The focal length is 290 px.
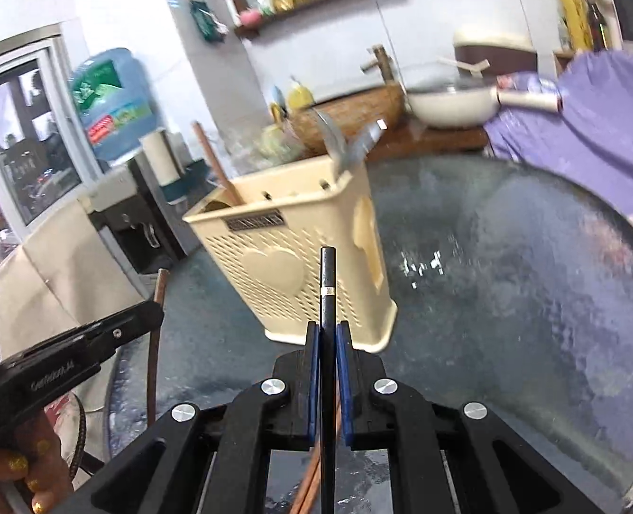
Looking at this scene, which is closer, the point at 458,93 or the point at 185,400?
the point at 185,400

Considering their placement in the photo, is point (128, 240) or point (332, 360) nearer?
point (332, 360)

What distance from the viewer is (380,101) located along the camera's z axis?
0.715m

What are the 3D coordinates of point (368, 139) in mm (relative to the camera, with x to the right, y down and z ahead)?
(31, -71, 165)

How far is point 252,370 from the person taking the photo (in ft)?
0.907

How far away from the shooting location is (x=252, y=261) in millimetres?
222

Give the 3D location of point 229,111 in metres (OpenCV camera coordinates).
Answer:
(-0.318, -0.526, 0.933)

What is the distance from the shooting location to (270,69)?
1.060 m

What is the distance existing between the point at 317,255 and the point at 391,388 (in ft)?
0.410

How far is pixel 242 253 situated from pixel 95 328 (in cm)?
12.7

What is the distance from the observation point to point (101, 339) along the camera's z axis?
0.366ft

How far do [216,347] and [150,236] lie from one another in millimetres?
746

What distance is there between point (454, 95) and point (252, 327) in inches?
27.11

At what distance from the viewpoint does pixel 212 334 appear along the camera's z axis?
1.133 ft

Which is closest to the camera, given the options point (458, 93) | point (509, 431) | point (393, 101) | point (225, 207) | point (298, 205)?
point (509, 431)

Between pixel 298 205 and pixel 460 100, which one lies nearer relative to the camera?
pixel 298 205

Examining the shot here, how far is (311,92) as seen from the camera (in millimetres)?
1088

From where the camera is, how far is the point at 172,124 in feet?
2.921

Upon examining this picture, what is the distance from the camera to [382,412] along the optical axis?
0.237ft

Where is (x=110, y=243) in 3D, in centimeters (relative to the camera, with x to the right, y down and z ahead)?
(-80.5, -4.9, 93.1)

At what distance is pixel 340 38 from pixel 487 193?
94.1cm

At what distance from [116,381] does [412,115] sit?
3.497 ft

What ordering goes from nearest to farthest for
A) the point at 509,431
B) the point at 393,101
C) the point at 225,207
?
the point at 509,431 < the point at 225,207 < the point at 393,101
